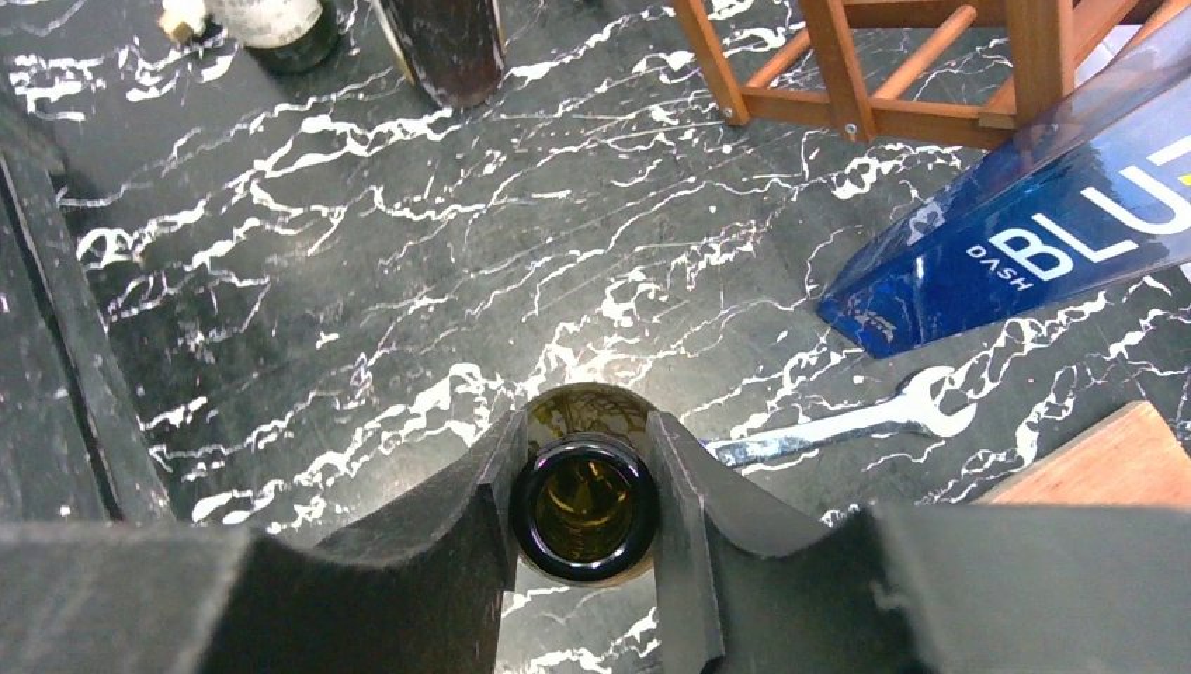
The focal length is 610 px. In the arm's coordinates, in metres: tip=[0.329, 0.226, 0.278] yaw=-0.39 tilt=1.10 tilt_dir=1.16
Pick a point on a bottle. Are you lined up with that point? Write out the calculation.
Bottle: pixel (584, 487)
Going straight down, the gripper lands at: (588, 422)
Offset right in the picture ≈ -0.002 m
Offset up in the picture ≈ -0.016 m
Picture right, in the arm's axes = (cos(yaw), sin(yaw)) = (cos(-0.39), sin(-0.39)) = (0.925, -0.380)
Picture up, in the arm's axes = (-sin(yaw), cos(yaw)) = (0.380, 0.925)
Move = offset right * picture right + offset up * picture up = -0.002 * (0.925, -0.380) + (-0.016) * (0.380, 0.925) = (-0.008, -0.014) m
Target = tip + move = (0.329, 0.226) + (-0.008, -0.014) = (0.321, 0.212) m
Length of the move = sqrt((-0.008)^2 + (-0.014)^2) = 0.016 m
Lined up (within 0.02 m)? 0.016 < 0.02, so yes
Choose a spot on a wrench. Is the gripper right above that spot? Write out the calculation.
Wrench: pixel (903, 413)
Going straight down, the gripper lands at: (588, 422)
Offset right in the picture ≈ 0.223 m
Offset up in the picture ≈ 0.029 m
Picture right, in the arm's axes = (cos(yaw), sin(yaw)) = (cos(-0.39), sin(-0.39)) = (0.925, -0.380)
Picture up, in the arm's axes = (-sin(yaw), cos(yaw)) = (0.380, 0.925)
Move = offset right * picture right + offset up * picture up = 0.223 * (0.925, -0.380) + 0.029 * (0.380, 0.925) = (0.217, -0.058) m
Target = tip + move = (0.329, 0.226) + (0.217, -0.058) = (0.546, 0.168) m
Length of the move = sqrt(0.217^2 + (-0.058)^2) = 0.225 m
Lined up (within 0.02 m)? 0.225 >= 0.02, so no
